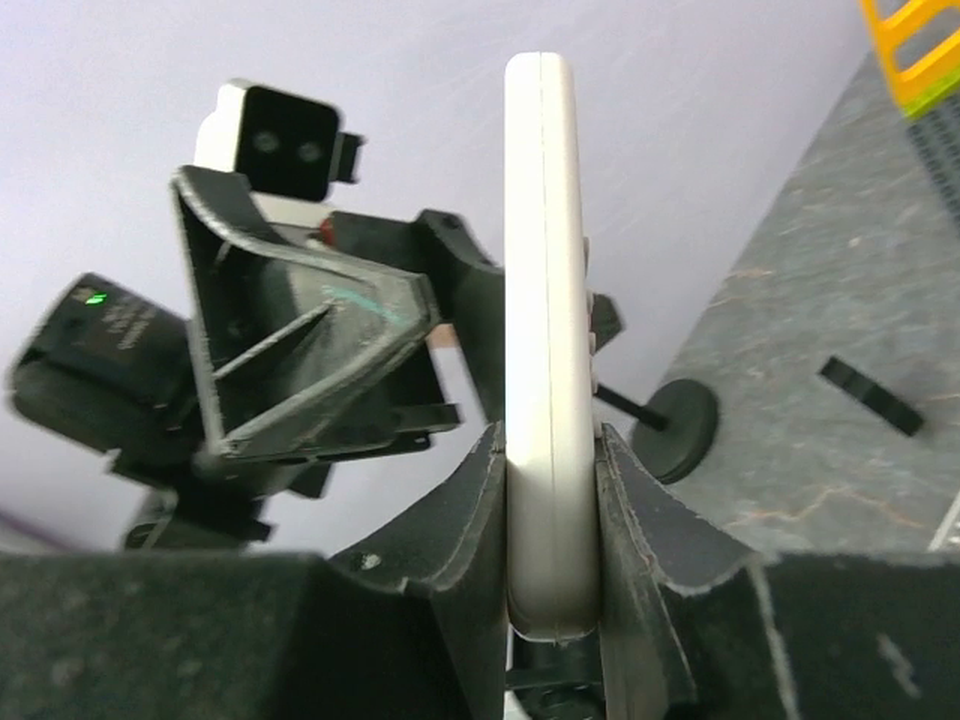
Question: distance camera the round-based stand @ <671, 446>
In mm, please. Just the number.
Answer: 641

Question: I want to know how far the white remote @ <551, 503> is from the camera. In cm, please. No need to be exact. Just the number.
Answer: 11

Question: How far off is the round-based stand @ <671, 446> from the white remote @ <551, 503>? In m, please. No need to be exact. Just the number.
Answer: 0.54

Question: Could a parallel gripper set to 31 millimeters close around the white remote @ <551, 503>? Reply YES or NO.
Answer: YES.

